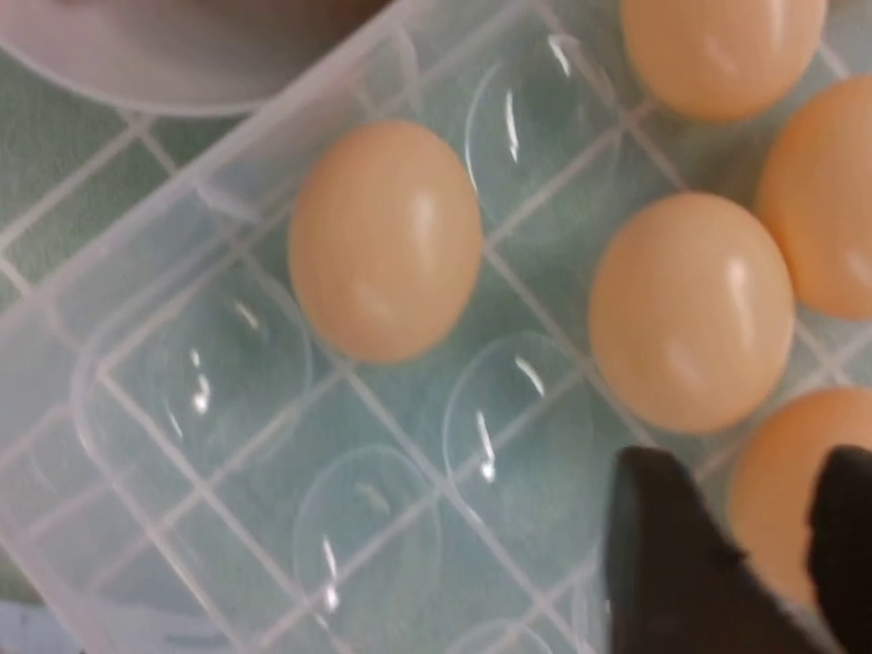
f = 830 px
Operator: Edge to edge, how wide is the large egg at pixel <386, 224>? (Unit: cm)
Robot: About 4.3 centimeters
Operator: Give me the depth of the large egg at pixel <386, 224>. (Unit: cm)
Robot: About 17.3 centimeters
